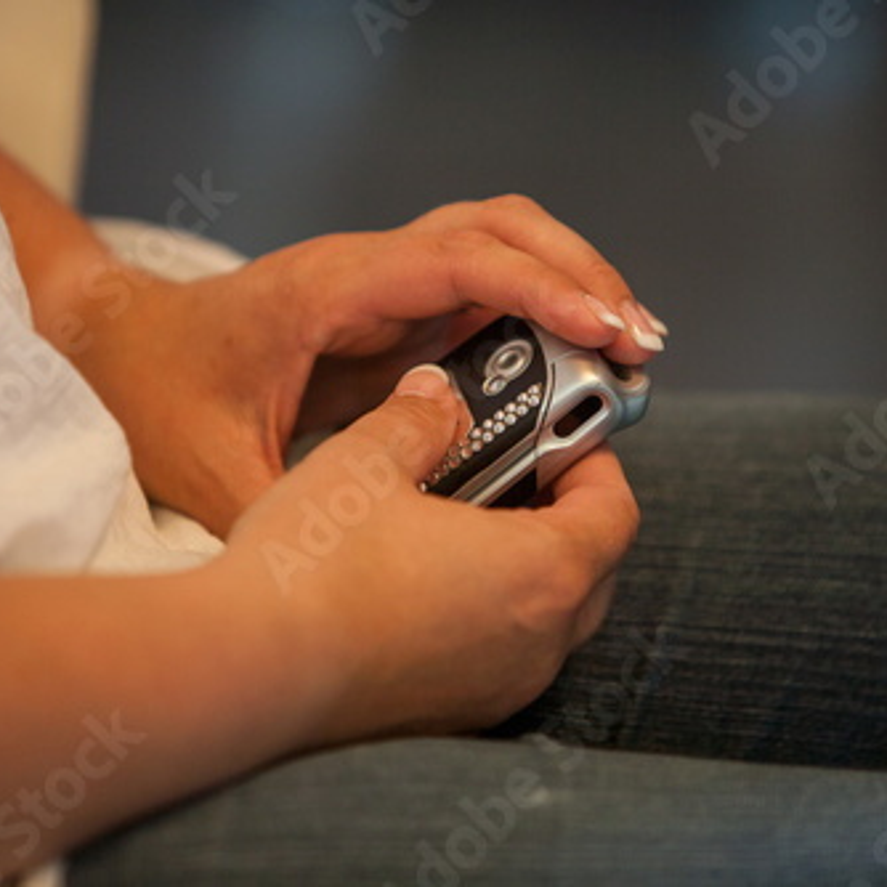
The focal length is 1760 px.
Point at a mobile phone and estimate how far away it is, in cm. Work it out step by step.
Position in the image: (529, 412)
Edge pixels: (420, 487), (606, 359)
Size in the image = sqrt((606 - 420)**2 + (487 - 359)**2) = 226 px
Real size ~ 6.5 cm
Depth = focal length * real size / size in the image = 1760 * 6.5 / 226 = 50.6 cm
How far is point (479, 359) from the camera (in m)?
0.527
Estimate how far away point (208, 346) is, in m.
0.557
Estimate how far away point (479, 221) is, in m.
0.543
